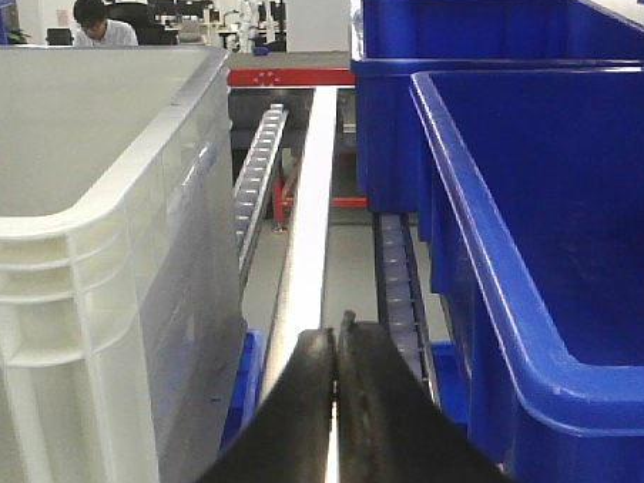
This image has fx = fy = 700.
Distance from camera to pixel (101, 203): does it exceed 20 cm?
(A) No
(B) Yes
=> (B) Yes
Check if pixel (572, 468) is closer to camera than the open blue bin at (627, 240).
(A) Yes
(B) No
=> (A) Yes
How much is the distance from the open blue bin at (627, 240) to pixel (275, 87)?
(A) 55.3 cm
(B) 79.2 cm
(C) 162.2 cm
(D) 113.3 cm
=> (B) 79.2 cm
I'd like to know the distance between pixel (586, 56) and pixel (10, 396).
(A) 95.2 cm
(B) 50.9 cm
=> (A) 95.2 cm
